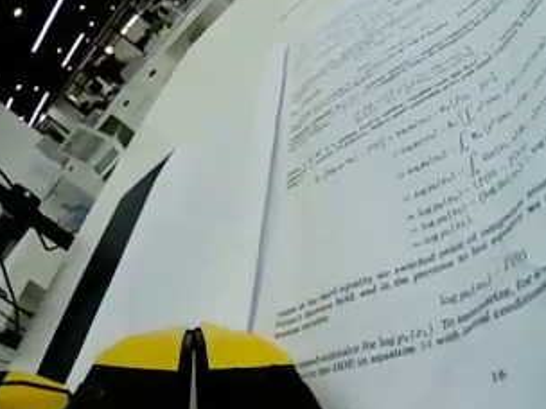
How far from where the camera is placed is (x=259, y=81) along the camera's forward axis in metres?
0.29

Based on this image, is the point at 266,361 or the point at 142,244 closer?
the point at 266,361

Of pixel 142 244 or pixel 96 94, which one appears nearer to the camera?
pixel 142 244

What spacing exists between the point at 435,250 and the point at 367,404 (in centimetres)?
4.1

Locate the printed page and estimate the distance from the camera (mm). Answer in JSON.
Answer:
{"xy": [460, 194], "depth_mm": 95}

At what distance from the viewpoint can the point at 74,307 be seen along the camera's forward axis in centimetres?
32.5

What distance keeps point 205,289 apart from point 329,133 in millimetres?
88

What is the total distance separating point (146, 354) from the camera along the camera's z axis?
88 millimetres

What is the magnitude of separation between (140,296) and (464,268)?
0.615 feet

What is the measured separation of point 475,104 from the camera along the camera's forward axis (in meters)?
0.11

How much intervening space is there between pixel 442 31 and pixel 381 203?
0.279 ft

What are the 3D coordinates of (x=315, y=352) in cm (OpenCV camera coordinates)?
(1.3, 4.1, 10.0)

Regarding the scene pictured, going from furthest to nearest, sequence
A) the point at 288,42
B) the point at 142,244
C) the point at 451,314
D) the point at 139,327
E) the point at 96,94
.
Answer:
the point at 96,94 → the point at 288,42 → the point at 142,244 → the point at 139,327 → the point at 451,314

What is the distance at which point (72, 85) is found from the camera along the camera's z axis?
463.6 cm

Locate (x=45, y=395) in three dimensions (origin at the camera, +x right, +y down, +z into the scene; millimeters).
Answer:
(-135, 128, 188)

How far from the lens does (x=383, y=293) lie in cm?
9.6

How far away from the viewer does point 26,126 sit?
3.91 m

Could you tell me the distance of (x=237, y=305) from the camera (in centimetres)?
14.0
